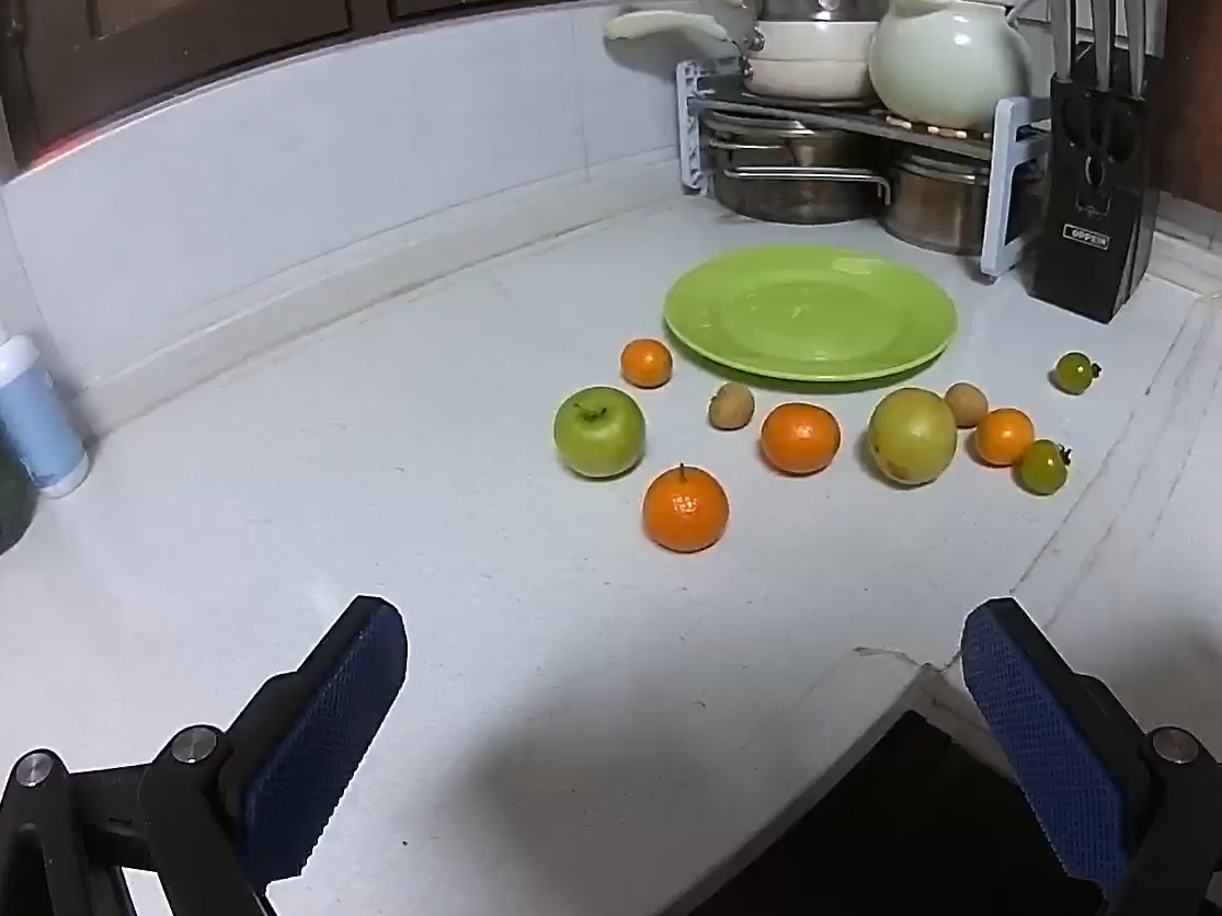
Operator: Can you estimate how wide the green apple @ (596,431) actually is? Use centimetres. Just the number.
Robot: 4.8
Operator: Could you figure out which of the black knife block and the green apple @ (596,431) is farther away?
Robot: black knife block
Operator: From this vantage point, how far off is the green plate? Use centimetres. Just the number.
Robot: 51.7
